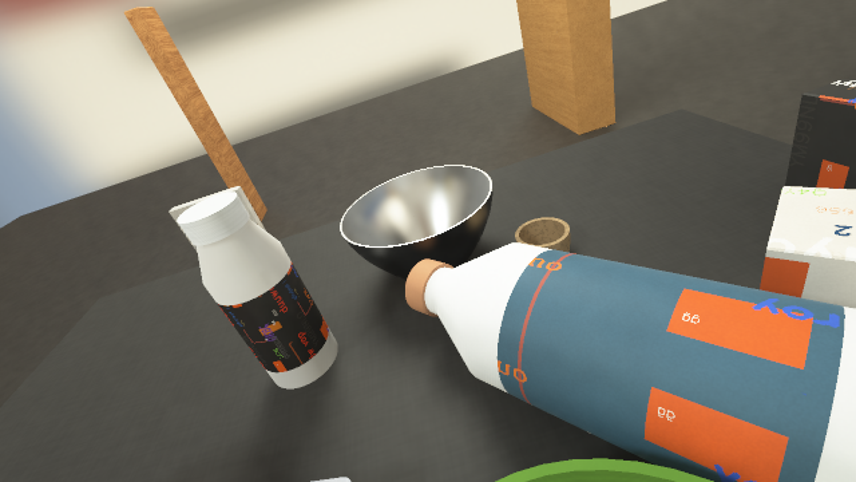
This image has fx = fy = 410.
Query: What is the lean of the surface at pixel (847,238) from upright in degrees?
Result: Approx. 90 deg
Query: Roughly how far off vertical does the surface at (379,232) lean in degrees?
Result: Approx. 31 deg
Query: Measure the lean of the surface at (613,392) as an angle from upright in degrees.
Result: Approx. 26 deg
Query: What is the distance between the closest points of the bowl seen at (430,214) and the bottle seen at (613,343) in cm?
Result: Approx. 1.2 centimetres
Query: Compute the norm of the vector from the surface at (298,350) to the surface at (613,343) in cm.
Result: Approx. 16.8 centimetres
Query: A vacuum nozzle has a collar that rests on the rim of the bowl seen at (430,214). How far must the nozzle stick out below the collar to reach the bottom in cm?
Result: Approx. 4.9 centimetres
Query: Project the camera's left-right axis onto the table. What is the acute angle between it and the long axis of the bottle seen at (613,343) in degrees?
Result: Approx. 41 deg
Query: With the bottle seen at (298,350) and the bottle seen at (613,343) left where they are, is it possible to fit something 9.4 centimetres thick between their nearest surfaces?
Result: Nope
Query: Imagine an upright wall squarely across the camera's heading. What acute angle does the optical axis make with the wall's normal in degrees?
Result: Approx. 31 deg
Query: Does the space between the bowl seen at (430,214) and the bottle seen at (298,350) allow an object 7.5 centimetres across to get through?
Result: Nope
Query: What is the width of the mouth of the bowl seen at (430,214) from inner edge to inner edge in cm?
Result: Approx. 10.9 centimetres
